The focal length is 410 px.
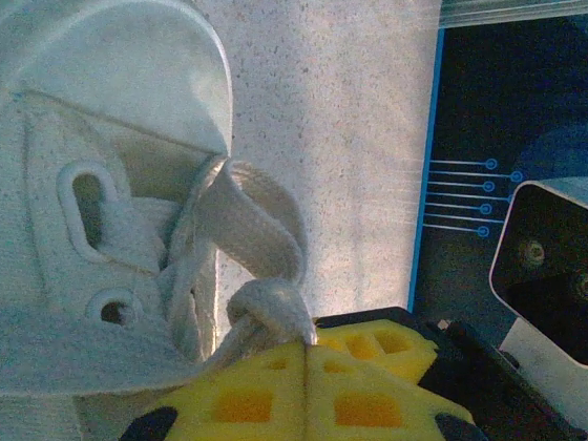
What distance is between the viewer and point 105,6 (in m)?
0.096

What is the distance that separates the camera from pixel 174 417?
0.062 m

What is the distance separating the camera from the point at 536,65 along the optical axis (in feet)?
2.072

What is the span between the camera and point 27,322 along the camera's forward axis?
3.32 inches

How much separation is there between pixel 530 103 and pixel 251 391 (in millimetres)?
713

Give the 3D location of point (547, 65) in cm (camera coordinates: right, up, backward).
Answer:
(39.5, 24.1, -62.4)

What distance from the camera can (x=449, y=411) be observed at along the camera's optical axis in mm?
63

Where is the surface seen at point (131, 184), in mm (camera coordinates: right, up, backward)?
(-42, 9, -106)

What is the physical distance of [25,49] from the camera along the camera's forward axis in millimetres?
86

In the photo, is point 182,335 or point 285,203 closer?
point 182,335

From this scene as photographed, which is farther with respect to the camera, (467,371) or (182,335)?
(467,371)

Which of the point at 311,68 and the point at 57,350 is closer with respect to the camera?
the point at 57,350

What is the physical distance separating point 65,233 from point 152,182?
0.027m

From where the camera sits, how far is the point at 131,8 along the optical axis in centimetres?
10.1

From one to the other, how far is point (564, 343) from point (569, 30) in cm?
68.4

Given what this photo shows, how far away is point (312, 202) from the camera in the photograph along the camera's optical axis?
307 mm

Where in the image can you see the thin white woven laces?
[269, 312]

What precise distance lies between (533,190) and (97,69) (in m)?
0.122
